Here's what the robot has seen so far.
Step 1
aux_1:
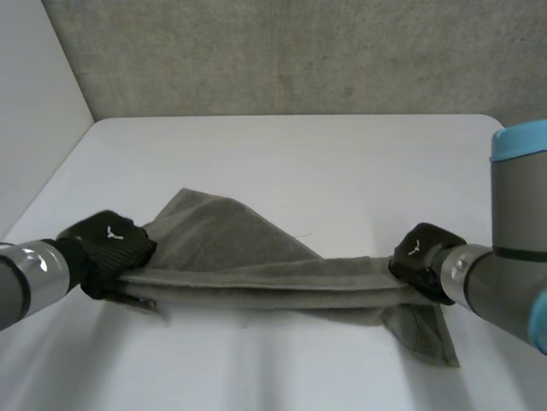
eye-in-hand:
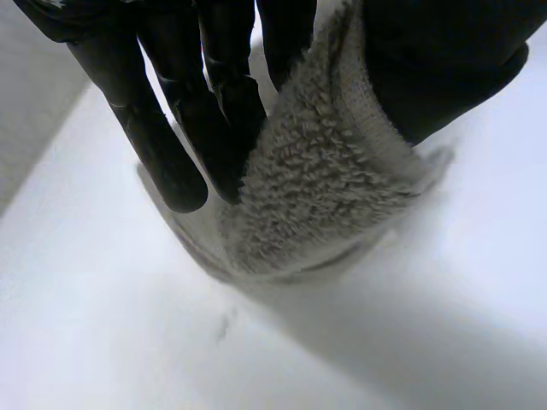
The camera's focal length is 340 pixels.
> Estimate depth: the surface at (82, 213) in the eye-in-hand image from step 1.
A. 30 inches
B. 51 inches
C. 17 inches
C
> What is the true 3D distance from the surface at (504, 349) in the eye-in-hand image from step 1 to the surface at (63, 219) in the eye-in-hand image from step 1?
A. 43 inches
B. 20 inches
B
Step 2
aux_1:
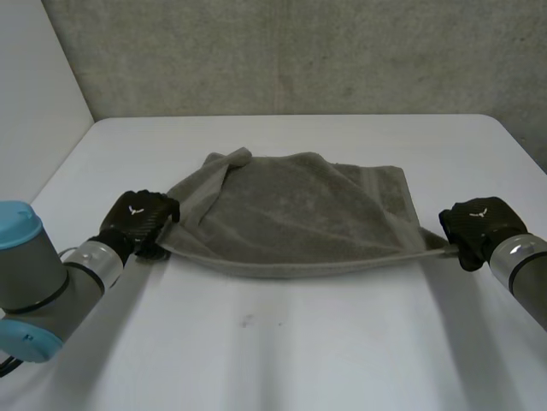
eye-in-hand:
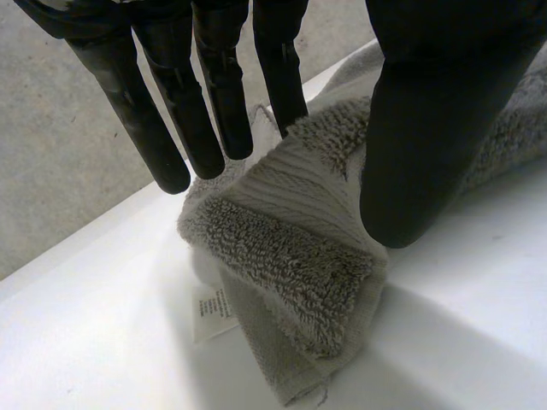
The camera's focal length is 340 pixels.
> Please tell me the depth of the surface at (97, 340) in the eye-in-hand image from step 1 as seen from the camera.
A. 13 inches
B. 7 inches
A
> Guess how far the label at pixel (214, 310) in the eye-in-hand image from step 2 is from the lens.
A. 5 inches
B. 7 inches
B
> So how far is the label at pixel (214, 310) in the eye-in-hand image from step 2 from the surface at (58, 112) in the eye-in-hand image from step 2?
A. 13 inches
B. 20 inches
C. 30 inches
B
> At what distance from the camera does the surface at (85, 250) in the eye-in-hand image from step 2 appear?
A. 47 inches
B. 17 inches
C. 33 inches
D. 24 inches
B
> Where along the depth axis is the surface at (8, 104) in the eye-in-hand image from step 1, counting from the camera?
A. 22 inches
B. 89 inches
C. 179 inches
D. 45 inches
A
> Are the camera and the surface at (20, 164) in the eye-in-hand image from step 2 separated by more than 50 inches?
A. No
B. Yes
A
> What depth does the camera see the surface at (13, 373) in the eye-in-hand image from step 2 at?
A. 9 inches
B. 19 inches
A
